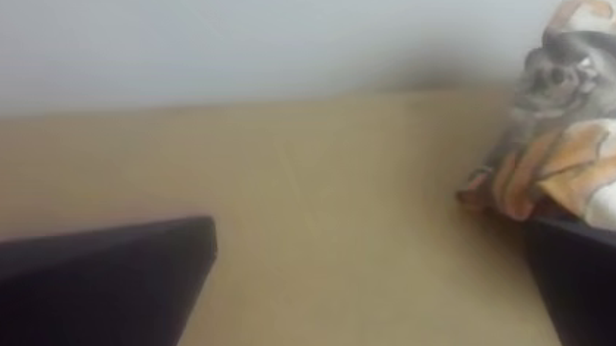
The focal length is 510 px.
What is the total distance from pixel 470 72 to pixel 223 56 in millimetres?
359

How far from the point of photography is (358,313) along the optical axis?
27.5 cm

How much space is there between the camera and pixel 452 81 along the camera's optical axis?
25.95 inches

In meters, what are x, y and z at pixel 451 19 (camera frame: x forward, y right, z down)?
(0.618, 0.185, -0.199)

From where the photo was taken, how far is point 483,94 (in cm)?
51.1

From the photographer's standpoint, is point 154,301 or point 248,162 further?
point 248,162

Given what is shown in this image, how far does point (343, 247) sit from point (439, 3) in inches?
16.27

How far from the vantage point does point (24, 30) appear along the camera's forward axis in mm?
823

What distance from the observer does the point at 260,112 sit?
0.579m

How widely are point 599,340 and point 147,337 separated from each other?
7.8cm

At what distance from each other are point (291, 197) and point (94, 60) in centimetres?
57.7

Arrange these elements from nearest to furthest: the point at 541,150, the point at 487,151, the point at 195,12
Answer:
1. the point at 541,150
2. the point at 487,151
3. the point at 195,12

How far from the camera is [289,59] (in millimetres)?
708

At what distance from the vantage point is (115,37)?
771 millimetres

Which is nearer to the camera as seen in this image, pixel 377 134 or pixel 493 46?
pixel 377 134

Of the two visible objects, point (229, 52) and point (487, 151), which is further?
point (229, 52)

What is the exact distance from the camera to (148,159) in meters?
0.513

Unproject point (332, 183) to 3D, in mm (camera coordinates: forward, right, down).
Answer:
(407, 19, 9)

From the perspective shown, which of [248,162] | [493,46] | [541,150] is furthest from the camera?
[493,46]

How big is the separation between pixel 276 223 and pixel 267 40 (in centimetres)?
40.3

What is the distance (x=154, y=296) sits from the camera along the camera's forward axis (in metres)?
0.087

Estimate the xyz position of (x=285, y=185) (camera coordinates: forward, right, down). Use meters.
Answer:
(0.418, -0.019, 0.010)

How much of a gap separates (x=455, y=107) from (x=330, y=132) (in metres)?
0.130
